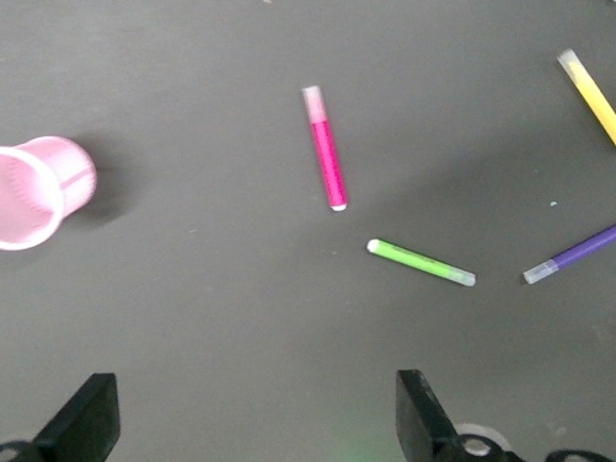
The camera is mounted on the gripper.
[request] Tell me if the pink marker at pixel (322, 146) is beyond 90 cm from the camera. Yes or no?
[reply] No.
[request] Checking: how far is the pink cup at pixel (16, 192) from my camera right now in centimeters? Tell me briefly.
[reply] About 47.0 cm.
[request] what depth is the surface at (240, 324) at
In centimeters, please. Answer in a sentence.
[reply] The depth is 55.7 cm.
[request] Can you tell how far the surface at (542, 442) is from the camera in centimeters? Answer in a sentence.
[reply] The surface at (542, 442) sits about 65.3 cm away.
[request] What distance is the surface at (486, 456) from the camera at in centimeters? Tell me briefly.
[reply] Maybe 10.3 cm.
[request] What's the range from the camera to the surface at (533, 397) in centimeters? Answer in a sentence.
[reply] It's roughly 62.8 cm from the lens.
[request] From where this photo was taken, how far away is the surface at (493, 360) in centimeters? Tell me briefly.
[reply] 60.4 cm.
